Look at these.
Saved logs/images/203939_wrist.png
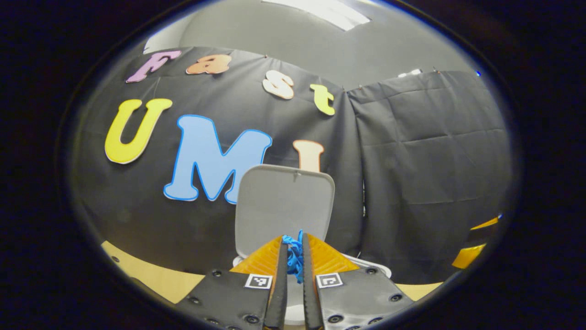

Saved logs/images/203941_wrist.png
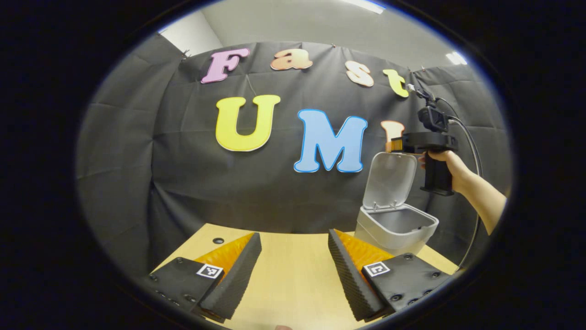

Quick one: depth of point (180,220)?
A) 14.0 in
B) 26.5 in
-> B
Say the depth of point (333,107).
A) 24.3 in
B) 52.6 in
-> A
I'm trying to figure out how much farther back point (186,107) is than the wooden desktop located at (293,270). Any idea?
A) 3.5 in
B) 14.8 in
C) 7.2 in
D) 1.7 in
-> C
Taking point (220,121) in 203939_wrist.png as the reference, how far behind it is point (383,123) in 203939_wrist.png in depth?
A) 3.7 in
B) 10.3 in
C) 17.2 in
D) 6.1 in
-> B
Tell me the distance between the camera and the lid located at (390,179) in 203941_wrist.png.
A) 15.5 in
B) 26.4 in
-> A
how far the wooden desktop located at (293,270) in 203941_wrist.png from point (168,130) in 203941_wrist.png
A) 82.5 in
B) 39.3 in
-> B
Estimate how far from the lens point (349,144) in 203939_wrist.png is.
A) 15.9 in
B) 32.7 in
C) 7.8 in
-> B
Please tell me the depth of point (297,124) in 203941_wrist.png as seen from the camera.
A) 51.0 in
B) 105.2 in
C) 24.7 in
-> C
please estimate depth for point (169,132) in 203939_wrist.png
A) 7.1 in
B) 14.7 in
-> B
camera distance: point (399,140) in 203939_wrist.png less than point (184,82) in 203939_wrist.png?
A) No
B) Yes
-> A
